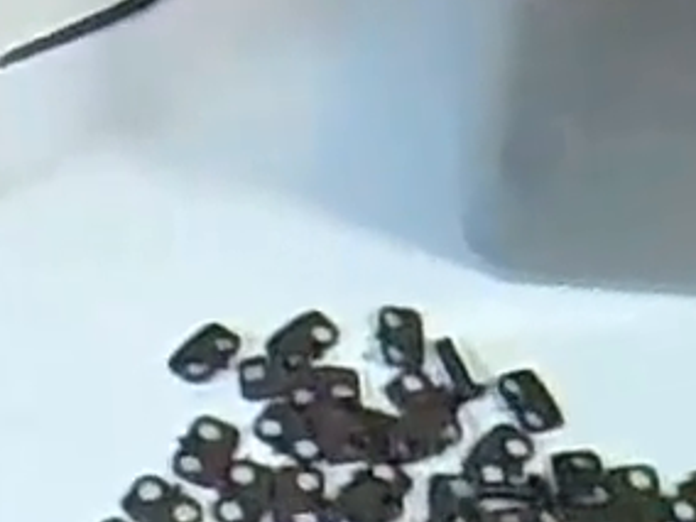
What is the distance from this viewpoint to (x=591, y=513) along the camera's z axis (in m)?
0.359

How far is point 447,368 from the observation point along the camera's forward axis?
381mm

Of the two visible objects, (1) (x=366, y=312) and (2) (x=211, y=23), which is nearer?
(1) (x=366, y=312)

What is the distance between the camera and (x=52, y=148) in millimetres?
406

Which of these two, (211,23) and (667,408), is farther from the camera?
(211,23)

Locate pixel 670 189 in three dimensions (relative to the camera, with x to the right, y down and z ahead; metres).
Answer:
(0.085, -0.019, 0.409)

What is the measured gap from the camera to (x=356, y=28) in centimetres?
43.6

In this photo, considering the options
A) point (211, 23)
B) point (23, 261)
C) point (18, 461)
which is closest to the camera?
point (18, 461)

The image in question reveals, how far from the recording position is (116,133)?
0.411 m

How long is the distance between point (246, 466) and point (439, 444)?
48 millimetres

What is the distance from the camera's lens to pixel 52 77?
419 millimetres

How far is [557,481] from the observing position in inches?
14.35

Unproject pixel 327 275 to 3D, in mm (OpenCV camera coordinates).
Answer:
(-6, 4, 392)

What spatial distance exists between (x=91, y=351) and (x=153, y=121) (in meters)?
0.075

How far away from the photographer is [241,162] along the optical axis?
1.345 ft

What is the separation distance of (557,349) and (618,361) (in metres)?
0.016

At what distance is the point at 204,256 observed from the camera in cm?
39.2

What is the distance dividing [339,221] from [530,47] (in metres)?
0.068

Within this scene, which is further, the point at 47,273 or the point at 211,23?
the point at 211,23

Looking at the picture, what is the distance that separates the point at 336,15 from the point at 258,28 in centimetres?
2.3

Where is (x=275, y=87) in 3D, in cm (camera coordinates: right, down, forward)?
(-2.1, -4.9, 42.4)

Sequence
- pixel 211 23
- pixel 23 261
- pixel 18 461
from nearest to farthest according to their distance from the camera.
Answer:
pixel 18 461, pixel 23 261, pixel 211 23

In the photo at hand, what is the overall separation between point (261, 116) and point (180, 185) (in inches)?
1.27
